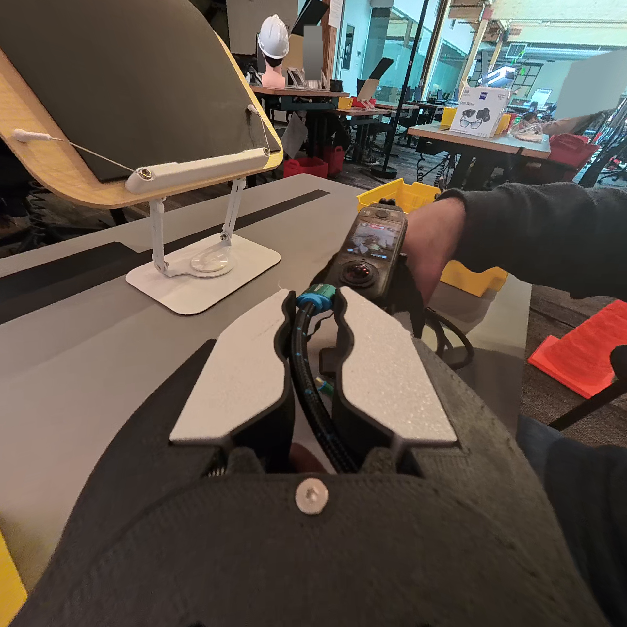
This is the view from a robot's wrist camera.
Query: what is distance of the grey table @ [85, 356] to the camera
I need it in millimetres.
Result: The distance from the camera to the grey table @ [85, 356] comes out to 310 mm.
Query: depth from camera for the spot at pixel [359, 359]
I need it in millimetres.
Result: The depth at the spot at pixel [359, 359] is 84 mm.
Query: Let me check the distance from the tilted stand @ [203, 275] to the grey table @ [85, 356]. I need it in millimetres.
Result: Going straight from the tilted stand @ [203, 275] to the grey table @ [85, 356] covers 191 mm.
